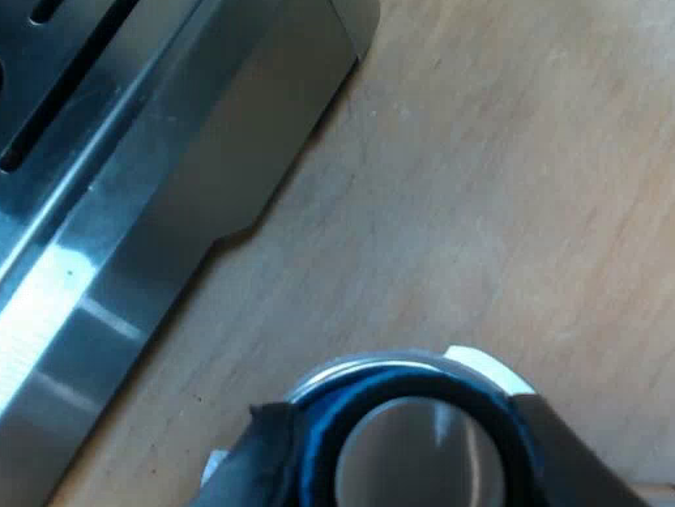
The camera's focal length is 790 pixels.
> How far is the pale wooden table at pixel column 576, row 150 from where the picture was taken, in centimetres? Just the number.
22.2
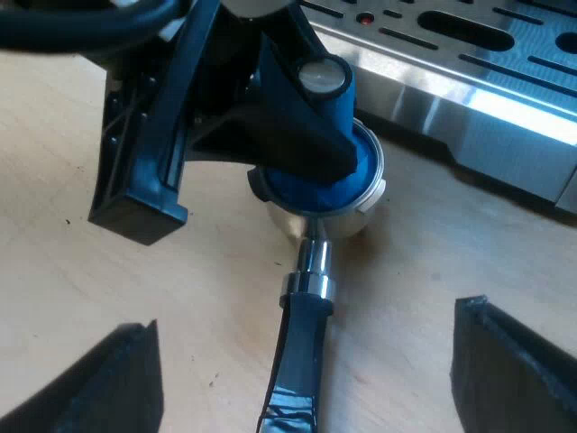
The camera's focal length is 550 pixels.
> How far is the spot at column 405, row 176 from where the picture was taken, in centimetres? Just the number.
33.3
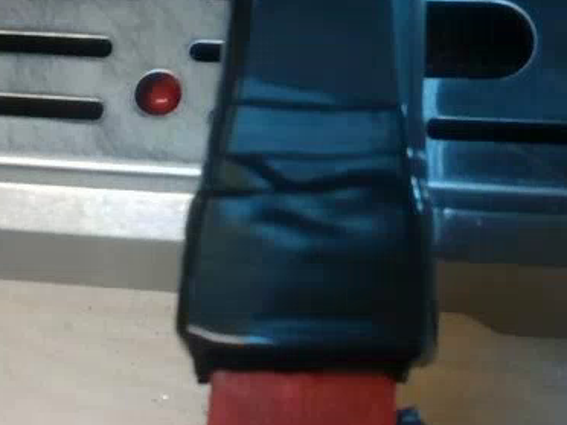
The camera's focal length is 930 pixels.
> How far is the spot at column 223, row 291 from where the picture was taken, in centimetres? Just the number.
9.5
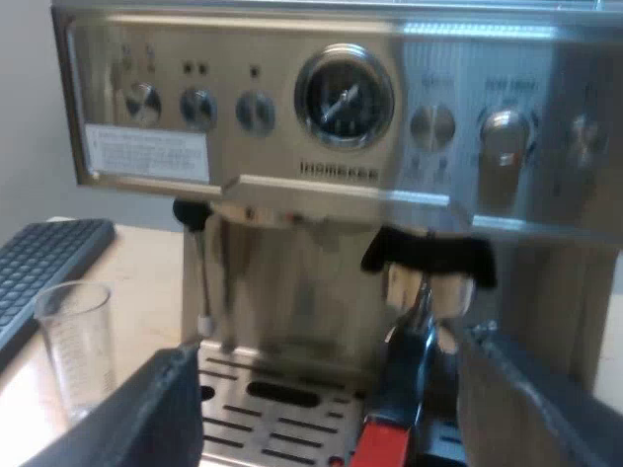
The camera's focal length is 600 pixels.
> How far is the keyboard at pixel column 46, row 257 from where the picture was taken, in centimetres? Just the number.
74.0
